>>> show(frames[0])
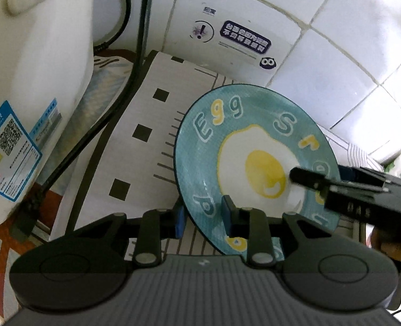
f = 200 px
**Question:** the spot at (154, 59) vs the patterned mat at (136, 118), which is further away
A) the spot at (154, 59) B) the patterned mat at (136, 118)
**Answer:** A)

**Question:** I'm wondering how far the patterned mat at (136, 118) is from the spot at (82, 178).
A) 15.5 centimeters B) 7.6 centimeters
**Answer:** B)

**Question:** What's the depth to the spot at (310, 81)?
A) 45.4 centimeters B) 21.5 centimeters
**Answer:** B)

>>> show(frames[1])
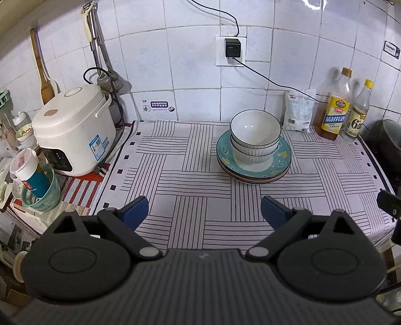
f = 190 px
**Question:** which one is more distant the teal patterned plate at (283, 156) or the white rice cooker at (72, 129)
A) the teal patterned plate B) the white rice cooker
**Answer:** A)

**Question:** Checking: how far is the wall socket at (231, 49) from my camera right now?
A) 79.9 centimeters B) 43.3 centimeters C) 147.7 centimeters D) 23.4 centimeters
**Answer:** B)

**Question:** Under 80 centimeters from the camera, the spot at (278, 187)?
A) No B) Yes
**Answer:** B)

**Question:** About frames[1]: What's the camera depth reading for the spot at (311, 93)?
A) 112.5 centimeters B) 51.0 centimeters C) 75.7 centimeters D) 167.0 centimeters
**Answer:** B)

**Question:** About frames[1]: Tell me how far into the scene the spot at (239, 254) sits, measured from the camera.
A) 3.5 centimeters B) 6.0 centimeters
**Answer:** B)

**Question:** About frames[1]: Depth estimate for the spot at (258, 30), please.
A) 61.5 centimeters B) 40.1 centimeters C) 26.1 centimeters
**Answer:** B)

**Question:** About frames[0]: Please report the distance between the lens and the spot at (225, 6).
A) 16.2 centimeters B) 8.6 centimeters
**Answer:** A)

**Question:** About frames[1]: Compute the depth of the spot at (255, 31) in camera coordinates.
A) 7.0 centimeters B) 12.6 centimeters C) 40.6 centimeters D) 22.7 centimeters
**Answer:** C)

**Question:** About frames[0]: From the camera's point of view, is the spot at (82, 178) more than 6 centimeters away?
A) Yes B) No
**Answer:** A)

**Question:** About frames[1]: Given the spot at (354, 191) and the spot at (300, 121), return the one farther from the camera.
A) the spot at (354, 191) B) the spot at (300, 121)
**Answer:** B)

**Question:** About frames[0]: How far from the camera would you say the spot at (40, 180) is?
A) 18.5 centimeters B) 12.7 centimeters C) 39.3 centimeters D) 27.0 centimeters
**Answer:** B)

